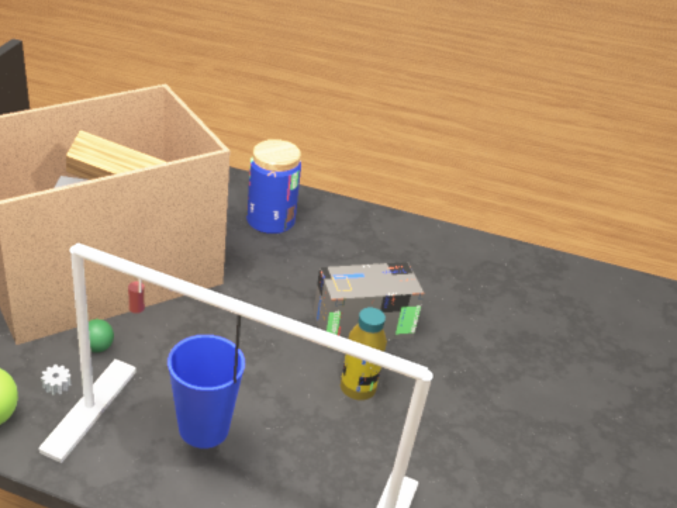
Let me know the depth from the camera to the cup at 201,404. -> 85.6cm
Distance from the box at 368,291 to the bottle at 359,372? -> 11.7cm
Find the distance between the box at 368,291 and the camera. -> 109.6cm
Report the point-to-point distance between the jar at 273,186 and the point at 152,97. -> 21.8cm
